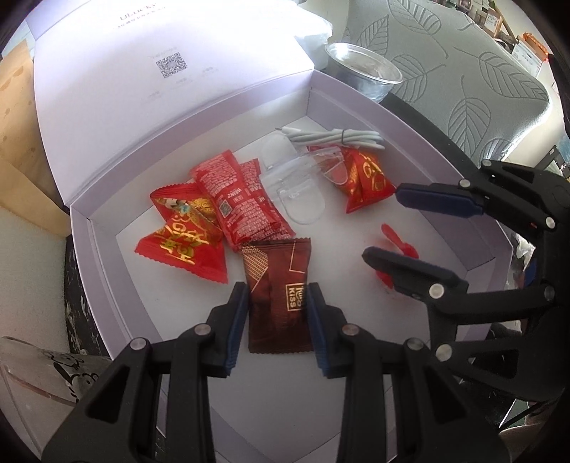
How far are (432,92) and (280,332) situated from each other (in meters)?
0.44

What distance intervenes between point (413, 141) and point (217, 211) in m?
0.15

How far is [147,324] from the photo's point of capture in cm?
11.1

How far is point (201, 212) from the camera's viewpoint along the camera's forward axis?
0.14 m

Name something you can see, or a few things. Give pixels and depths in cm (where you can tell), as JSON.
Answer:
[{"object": "red packets", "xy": [213, 213], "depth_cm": 13.9}, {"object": "white box", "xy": [89, 257]}]

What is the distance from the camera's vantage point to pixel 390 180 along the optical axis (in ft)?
0.54

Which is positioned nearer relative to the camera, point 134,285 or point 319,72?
point 134,285

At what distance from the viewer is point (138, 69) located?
0.321ft

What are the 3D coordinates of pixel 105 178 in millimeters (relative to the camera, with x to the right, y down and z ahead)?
(-110, -33, 105)

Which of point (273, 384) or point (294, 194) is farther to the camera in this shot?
point (294, 194)

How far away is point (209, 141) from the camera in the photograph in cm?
14.9

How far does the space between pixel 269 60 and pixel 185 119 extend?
83 mm

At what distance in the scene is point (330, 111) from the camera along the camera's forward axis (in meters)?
0.17

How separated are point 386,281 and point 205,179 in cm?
14.3

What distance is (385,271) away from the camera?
104mm

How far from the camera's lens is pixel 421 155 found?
12.7cm

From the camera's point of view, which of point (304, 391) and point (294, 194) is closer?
point (304, 391)

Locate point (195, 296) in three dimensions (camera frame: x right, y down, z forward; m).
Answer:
(-0.053, 0.043, 0.129)
